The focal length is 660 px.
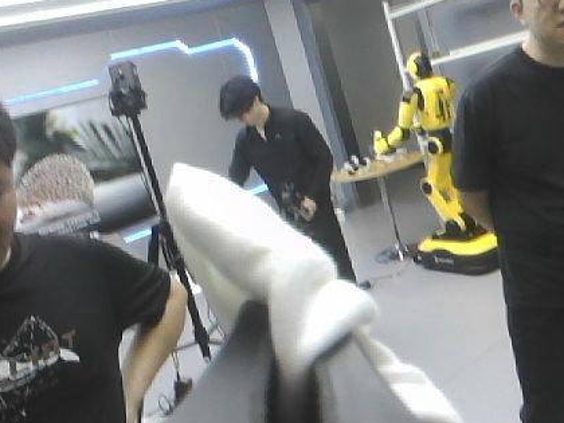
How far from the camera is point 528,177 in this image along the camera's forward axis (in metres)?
1.330

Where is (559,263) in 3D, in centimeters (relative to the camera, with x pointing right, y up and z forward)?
(56.7, -10.6, 136.9)

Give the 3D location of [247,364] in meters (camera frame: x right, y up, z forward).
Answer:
(-0.005, -0.021, 0.093)

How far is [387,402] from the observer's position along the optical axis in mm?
85

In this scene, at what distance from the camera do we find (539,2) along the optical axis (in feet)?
3.933

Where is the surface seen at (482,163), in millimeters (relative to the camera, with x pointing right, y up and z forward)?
(413, 100, 1361)

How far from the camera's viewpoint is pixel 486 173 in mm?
1372

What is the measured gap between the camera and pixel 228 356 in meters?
0.096

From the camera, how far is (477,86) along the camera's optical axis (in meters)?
1.341

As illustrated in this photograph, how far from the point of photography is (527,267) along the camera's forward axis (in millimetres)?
1407

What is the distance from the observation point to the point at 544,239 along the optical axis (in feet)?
4.453

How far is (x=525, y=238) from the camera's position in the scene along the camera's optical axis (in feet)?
4.522
